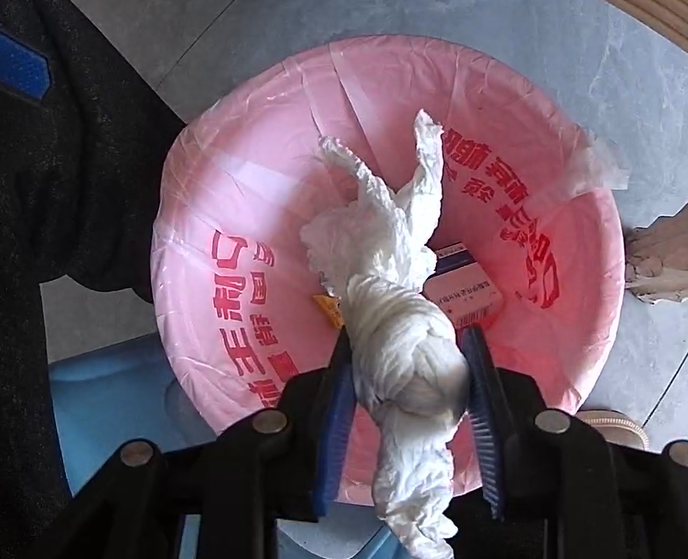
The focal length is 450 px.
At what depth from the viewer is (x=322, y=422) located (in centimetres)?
8.4

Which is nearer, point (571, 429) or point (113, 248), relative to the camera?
point (571, 429)

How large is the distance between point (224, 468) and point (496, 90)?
8.90 inches

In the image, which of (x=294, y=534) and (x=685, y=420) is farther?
(x=685, y=420)

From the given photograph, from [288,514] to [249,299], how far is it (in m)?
0.256

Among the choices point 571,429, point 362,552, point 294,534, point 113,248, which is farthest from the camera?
point 362,552

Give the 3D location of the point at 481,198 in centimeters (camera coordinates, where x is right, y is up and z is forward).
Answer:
(10.8, 6.3, 33.6)

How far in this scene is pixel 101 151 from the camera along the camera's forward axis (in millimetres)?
225

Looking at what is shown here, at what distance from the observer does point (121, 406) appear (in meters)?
0.283

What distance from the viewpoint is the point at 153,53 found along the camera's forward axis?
1.938 feet

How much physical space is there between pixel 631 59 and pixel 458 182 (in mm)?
364

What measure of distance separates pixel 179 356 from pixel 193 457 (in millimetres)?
166

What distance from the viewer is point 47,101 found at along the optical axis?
184 mm

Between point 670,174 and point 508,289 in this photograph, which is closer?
point 508,289

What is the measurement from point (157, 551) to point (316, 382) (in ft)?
0.174

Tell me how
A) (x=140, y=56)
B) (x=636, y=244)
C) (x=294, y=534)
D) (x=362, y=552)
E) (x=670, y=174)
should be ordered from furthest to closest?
(x=140, y=56) → (x=670, y=174) → (x=636, y=244) → (x=362, y=552) → (x=294, y=534)

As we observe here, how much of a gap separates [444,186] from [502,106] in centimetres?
12.9

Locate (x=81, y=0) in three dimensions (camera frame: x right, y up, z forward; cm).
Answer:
(-56.5, 53.1, 65.7)

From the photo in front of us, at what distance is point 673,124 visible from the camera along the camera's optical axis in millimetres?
423

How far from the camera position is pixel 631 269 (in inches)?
14.95

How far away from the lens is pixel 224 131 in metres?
0.245

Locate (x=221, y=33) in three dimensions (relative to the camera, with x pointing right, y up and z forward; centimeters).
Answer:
(-19.1, 35.0, 56.4)

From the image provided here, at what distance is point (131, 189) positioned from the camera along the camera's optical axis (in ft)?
0.824
